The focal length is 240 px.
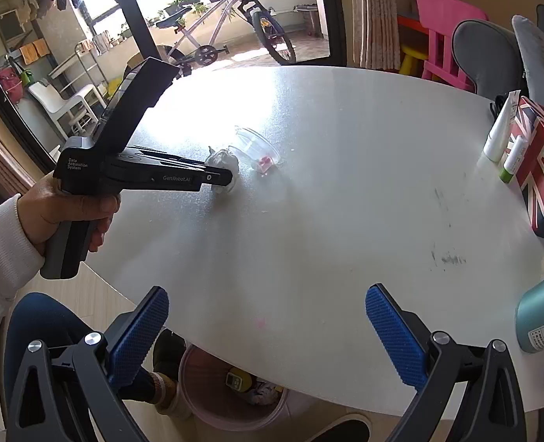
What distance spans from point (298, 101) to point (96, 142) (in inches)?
12.40

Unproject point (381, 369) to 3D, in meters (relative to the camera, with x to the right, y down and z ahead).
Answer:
(0.082, 0.110, 0.140)

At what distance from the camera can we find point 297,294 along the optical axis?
0.190 meters

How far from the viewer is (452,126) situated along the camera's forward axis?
26.7cm

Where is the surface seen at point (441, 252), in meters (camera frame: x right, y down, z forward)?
(0.155, 0.028, 0.179)

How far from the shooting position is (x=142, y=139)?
408mm

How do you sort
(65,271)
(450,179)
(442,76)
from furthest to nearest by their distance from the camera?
(442,76)
(450,179)
(65,271)

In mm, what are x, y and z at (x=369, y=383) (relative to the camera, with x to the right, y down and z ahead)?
(72, 119, 136)

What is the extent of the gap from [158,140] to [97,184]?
0.921 feet

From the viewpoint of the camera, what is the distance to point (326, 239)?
21.2 centimetres

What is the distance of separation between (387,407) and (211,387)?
18.28 inches

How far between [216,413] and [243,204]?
1.389 ft

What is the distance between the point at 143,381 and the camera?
1.243 ft

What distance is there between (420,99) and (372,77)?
0.110m

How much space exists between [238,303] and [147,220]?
0.167 meters

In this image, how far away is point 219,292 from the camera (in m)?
0.203

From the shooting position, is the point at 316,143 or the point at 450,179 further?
the point at 316,143

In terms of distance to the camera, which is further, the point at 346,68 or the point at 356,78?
the point at 346,68

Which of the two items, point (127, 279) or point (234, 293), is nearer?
point (234, 293)

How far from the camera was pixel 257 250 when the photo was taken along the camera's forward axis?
8.66 inches

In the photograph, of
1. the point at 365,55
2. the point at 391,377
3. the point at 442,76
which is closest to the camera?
the point at 391,377

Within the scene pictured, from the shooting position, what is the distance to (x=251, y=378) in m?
0.493

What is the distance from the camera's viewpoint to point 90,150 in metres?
0.128
